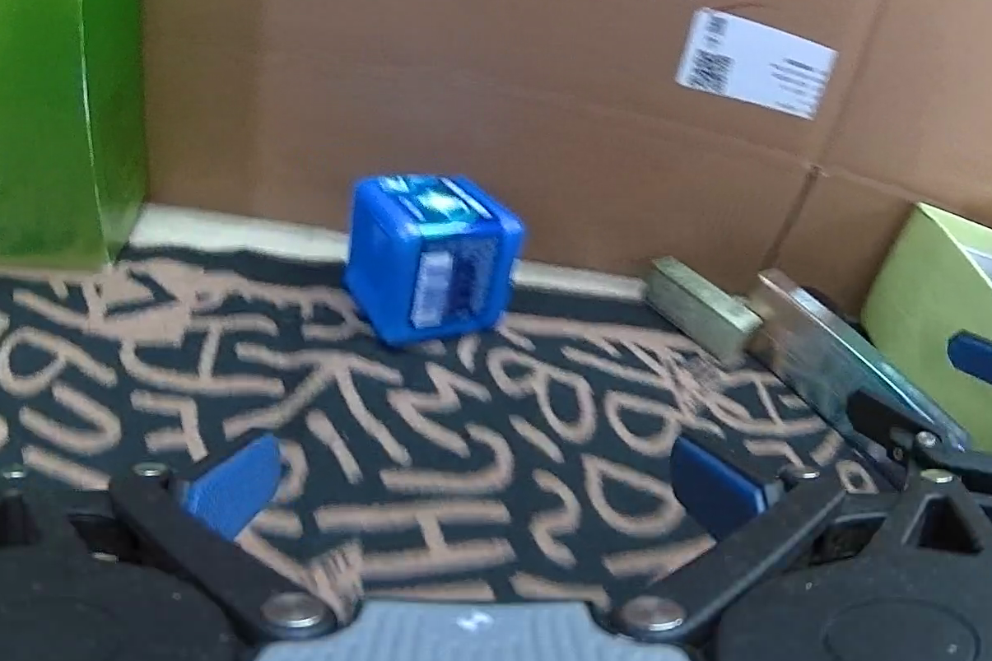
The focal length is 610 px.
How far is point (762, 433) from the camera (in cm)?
25.7
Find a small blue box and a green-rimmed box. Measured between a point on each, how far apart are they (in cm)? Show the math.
Small blue box: at (431, 247), depth ≈ 23.2 cm
Green-rimmed box: at (934, 288), depth ≈ 28.3 cm
Difference across the image ≈ 28.5 cm
Depth difference = 28.3 - 23.2 = 5.1 cm
Distance = √(difference across the image² + depth difference²) = √(28.5² + 5.1²) = 29.0 cm
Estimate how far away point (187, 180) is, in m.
0.30
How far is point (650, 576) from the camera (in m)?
0.19
